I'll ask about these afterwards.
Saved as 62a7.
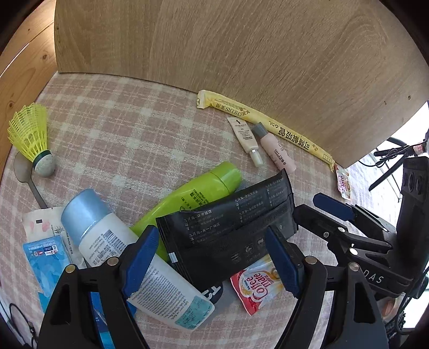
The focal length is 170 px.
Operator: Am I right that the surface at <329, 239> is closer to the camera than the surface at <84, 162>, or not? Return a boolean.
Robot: true
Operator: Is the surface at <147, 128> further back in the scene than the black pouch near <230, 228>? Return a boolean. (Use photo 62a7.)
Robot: true
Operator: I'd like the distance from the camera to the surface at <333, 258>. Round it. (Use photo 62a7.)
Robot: 0.20 m
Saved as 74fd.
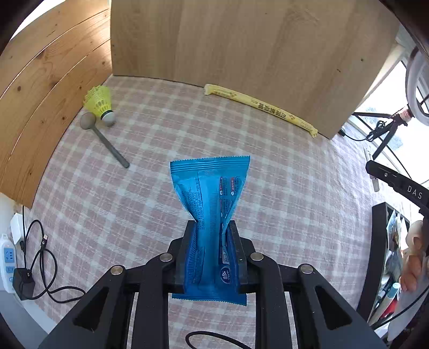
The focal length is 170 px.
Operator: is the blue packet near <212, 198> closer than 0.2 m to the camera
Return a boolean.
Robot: true
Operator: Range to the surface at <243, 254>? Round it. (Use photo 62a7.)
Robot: 0.14 m
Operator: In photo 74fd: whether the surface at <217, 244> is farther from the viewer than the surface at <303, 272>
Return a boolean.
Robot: true
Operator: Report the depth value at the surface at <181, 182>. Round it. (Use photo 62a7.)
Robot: 0.16 m
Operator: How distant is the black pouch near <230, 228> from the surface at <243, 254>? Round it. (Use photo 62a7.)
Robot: 0.03 m
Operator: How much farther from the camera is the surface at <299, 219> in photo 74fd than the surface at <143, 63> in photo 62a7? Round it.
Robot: 0.07 m
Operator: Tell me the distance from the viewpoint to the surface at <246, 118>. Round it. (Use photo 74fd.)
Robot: 0.28 m
